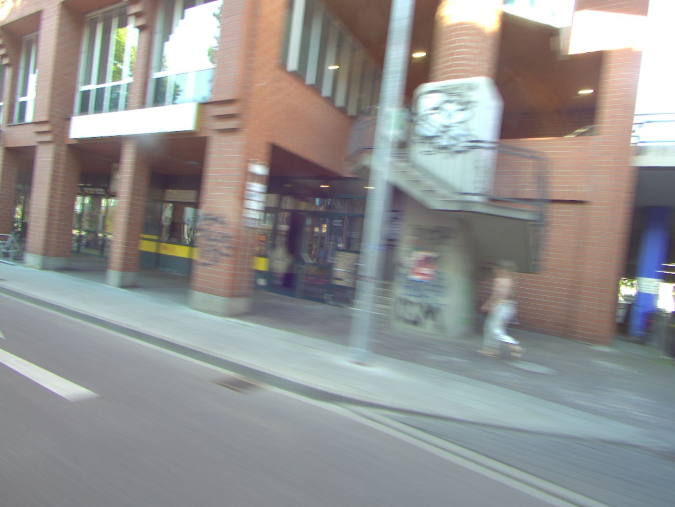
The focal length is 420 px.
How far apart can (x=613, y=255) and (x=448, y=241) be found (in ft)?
16.7

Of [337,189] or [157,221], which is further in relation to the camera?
[157,221]

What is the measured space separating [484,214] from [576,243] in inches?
207

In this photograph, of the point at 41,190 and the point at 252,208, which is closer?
the point at 252,208

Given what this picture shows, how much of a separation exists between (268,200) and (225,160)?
4.83m

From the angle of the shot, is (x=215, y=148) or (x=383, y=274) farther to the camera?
(x=383, y=274)

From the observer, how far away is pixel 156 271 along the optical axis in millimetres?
15153

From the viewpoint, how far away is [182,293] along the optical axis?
10913 millimetres

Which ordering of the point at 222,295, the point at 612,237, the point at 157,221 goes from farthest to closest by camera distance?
1. the point at 157,221
2. the point at 612,237
3. the point at 222,295

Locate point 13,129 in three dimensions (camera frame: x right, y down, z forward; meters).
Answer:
(-10.97, -4.04, 13.94)

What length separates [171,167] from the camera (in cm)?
1366

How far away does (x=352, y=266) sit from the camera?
10260 mm

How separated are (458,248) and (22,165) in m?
19.3

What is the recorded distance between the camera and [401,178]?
8059mm

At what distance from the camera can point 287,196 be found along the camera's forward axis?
1291cm

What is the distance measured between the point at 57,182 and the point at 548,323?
14505mm

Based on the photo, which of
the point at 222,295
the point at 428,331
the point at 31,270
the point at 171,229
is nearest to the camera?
the point at 222,295

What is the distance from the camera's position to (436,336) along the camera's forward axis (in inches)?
339

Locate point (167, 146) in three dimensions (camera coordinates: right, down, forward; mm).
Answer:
(-4348, -2625, 10599)

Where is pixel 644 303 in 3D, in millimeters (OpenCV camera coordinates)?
(9646, 1509, 13302)

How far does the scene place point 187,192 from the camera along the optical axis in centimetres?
1523

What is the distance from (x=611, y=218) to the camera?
1070 centimetres

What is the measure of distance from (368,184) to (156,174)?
8421 millimetres
